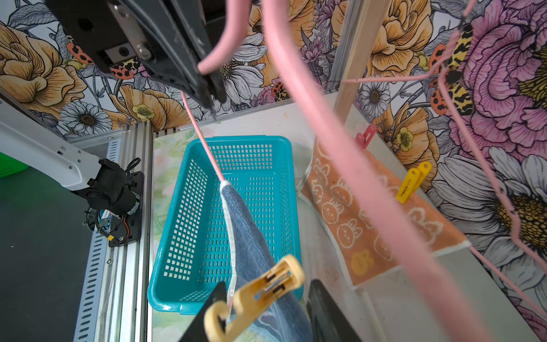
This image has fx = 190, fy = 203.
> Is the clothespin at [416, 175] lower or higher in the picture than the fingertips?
Higher
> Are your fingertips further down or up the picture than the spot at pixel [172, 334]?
Up
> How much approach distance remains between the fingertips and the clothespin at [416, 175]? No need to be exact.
14 centimeters
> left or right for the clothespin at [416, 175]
Right
